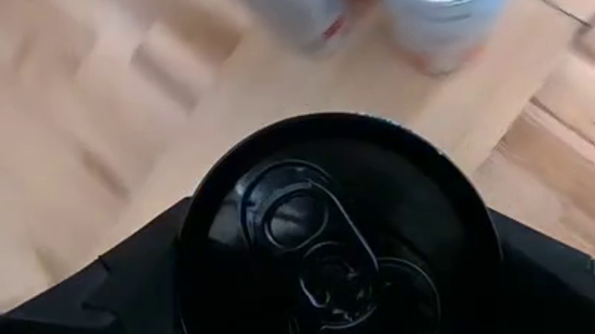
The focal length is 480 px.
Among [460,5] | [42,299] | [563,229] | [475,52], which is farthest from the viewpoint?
[563,229]

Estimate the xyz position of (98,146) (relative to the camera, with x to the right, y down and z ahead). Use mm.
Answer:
(-187, -20, 448)

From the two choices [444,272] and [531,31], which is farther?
[531,31]

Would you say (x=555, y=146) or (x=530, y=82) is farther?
(x=555, y=146)

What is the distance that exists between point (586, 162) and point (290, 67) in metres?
0.228

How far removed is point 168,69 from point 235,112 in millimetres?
106

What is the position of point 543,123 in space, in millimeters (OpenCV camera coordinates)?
(183, -32, 357)

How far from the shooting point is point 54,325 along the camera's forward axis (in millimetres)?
53

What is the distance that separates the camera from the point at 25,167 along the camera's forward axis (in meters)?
0.467

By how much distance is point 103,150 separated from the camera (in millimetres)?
447

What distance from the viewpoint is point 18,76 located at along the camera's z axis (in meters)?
0.474

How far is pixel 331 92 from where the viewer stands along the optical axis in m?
0.350

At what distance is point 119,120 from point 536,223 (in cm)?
36.2

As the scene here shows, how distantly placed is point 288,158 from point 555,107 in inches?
13.07

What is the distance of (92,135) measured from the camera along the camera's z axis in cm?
45.0

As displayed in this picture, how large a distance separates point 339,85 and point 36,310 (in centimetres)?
30.6

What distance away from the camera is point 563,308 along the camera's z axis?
7.0 centimetres

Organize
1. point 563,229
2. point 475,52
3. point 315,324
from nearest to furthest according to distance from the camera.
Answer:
point 315,324
point 475,52
point 563,229

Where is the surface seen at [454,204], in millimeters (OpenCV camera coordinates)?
(28, 7, 87)

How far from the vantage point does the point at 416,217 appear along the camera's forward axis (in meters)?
0.086

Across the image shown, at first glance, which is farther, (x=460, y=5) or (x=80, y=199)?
(x=80, y=199)

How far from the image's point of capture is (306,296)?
8.5cm

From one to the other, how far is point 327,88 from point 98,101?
232 mm
